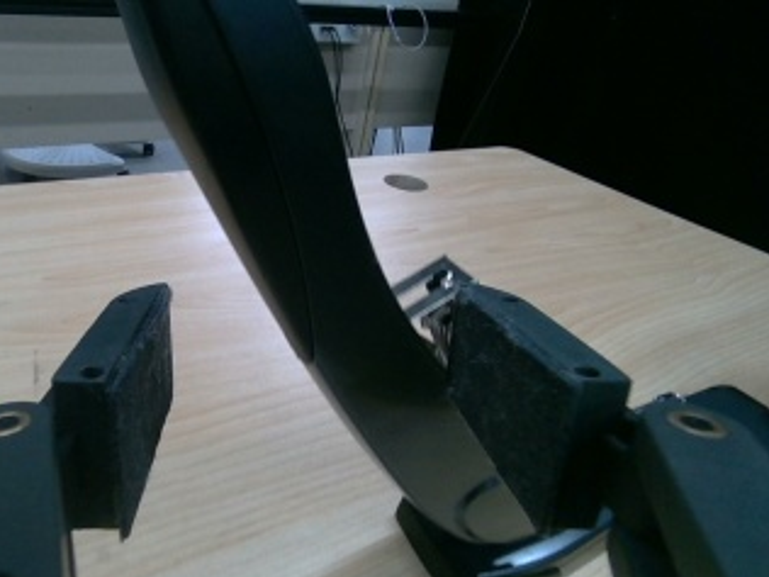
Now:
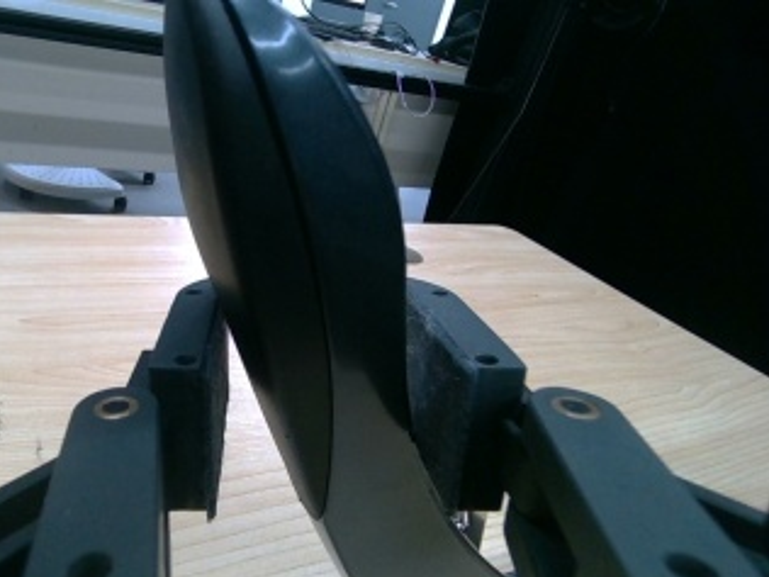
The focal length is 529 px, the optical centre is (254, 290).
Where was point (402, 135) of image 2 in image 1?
[398, 73]
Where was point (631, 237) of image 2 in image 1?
[643, 148]
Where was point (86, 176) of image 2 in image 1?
[86, 154]
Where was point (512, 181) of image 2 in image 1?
[515, 106]
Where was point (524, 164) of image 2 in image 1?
[526, 87]
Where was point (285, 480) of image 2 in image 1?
[311, 393]
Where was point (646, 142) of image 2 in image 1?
[652, 47]
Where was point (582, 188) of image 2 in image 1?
[589, 105]
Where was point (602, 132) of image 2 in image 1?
[605, 43]
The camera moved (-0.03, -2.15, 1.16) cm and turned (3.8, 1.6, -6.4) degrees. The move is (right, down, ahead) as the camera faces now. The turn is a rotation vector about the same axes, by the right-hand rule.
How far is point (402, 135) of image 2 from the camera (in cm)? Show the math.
Match in image 1: (398, 73)
Lens distortion: small
With the camera's turn undone = (398, 73) rotated by (-3.8, -1.6, 6.4) degrees = (400, 130)
Parallax in y = 130 − 135 = -5 px, too small to triangulate
Depth ≈ 165.3 cm
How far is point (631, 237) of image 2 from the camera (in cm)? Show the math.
Match in image 1: (643, 148)
Lens distortion: small
With the camera's turn undone = (643, 148) rotated by (-3.8, -1.6, 6.4) degrees = (627, 229)
Parallax in y = 229 − 237 = -8 px, too small to triangulate
Depth ≈ 128.3 cm
